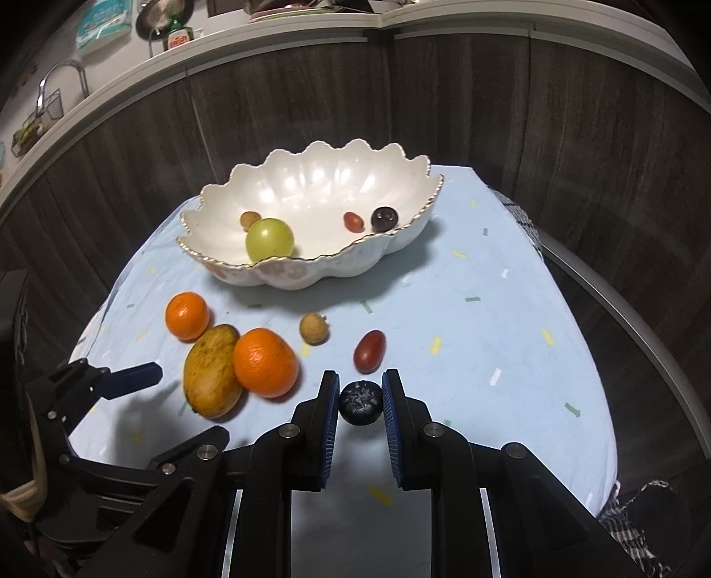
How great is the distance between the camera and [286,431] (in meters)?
0.075

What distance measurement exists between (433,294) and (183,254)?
31.9cm

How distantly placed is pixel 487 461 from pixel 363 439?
103 millimetres

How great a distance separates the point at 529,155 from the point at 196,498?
19.06 inches

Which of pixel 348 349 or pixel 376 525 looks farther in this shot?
pixel 348 349

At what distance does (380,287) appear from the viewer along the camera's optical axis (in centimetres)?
23.9

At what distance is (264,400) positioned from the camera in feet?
0.577

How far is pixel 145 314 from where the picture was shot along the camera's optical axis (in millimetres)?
244

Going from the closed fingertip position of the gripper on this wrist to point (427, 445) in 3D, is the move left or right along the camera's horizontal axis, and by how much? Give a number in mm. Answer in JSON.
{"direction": "right", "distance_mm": 19}

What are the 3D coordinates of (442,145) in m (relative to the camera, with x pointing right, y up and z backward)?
(0.170, 0.329, -0.472)

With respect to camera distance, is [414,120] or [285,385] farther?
[414,120]

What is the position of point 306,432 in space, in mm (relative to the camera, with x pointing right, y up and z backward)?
(-17, -39, -78)

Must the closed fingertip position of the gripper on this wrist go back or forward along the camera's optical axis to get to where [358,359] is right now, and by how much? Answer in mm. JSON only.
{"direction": "forward", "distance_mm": 52}

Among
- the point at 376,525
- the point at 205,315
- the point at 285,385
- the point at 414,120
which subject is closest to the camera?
the point at 376,525

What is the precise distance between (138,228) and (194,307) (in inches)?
18.64

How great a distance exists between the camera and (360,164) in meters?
0.343

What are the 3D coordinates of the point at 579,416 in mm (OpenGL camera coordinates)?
(153, -77, -134)

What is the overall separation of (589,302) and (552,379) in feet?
0.899

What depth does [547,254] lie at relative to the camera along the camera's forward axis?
1.195 feet

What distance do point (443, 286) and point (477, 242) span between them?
0.080 metres

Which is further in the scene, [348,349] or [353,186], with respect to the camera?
[353,186]

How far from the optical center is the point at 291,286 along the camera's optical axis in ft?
0.689

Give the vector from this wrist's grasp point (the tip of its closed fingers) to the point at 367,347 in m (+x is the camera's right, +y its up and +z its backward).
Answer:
(0.004, 0.009, -0.054)

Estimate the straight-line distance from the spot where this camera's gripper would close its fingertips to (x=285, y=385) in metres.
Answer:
0.059

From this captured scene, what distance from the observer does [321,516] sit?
12.1cm

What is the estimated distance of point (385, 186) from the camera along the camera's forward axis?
12.74 inches

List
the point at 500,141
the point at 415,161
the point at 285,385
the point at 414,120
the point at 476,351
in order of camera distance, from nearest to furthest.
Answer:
the point at 285,385
the point at 476,351
the point at 415,161
the point at 500,141
the point at 414,120
